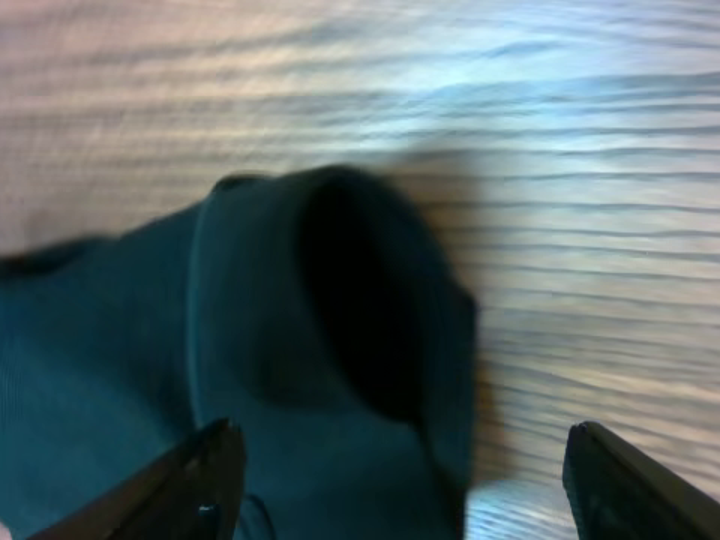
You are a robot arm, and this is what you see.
what is distance of the spot at pixel (482, 372) to the camera
198mm
How far does the spot at pixel (266, 509) lie from the point of view of this shot?
154mm
What depth would a depth sensor at the camera report for the spot at pixel (504, 80)?
174mm
i need the depth for the spot at pixel (419, 29)
178mm
The spot at pixel (53, 219) and the spot at pixel (591, 116): which is further from the camera?
the spot at pixel (53, 219)
The spot at pixel (591, 116) from the spot at pixel (482, 372), distance?
108mm
Compute the depth of the spot at pixel (471, 411) in camera coordinates.
193mm
